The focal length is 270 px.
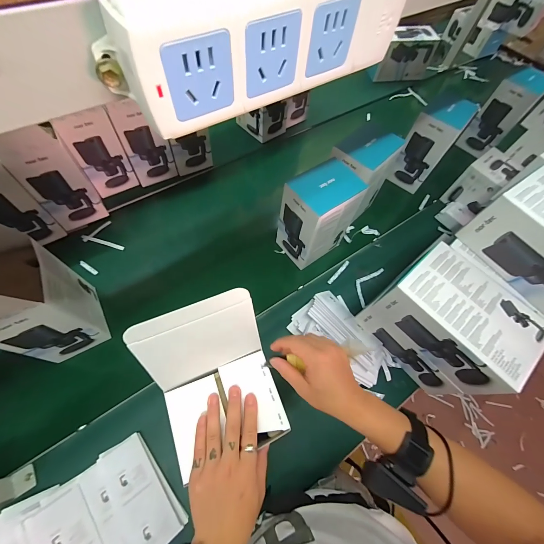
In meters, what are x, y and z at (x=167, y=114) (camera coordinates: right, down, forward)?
(-0.051, -0.077, 0.131)

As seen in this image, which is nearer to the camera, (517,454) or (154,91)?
(154,91)

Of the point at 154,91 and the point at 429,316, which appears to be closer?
the point at 154,91

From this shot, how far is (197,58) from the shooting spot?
12.0cm

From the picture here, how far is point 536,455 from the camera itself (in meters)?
1.243

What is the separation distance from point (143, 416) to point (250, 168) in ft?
2.755

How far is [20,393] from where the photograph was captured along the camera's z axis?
60.5 cm

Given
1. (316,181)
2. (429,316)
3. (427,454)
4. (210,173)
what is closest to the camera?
(427,454)

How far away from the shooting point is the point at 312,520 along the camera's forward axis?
0.356 m

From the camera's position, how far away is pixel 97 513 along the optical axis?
474 mm

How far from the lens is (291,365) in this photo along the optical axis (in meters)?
0.378

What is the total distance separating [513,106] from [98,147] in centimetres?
123.2

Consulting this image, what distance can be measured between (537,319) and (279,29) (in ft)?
1.952

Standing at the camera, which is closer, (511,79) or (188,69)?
(188,69)

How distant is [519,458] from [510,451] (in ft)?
0.153

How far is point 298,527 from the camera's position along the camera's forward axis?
1.139ft

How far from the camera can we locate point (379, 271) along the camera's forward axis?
739 mm

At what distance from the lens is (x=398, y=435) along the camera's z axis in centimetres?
32.2

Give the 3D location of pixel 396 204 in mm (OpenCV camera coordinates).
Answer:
(470, -254, 1008)

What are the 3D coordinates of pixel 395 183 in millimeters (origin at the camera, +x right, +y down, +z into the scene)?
(417, -300, 904)

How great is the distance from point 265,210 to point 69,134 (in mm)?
670

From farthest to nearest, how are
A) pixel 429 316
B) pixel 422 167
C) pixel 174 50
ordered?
pixel 422 167 > pixel 429 316 > pixel 174 50

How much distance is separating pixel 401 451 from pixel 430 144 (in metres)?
0.781
